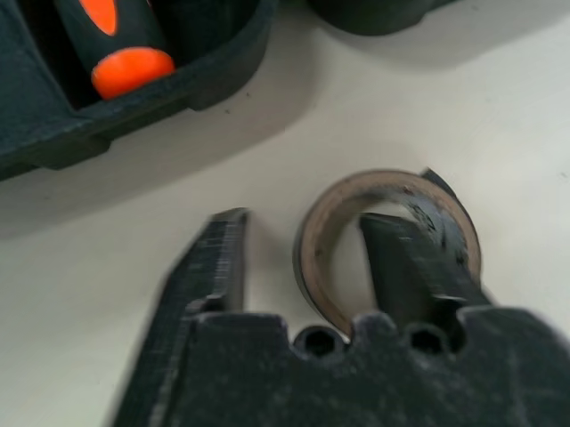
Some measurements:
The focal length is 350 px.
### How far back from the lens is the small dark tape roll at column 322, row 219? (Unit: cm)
9.7 centimetres

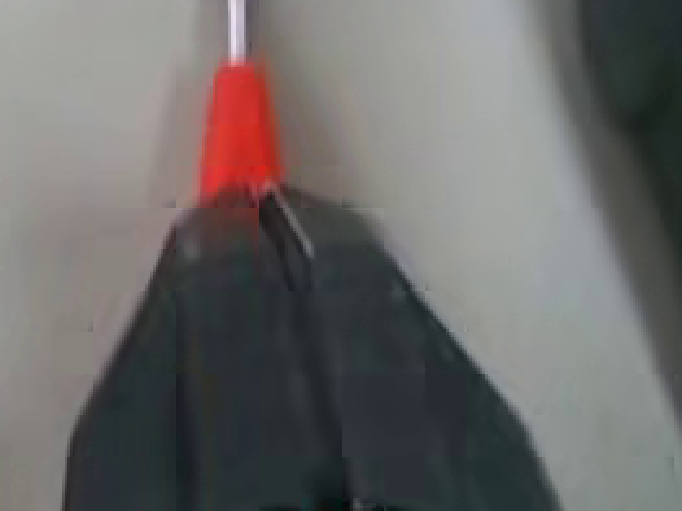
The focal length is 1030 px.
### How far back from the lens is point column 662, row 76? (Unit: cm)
10.0 centimetres

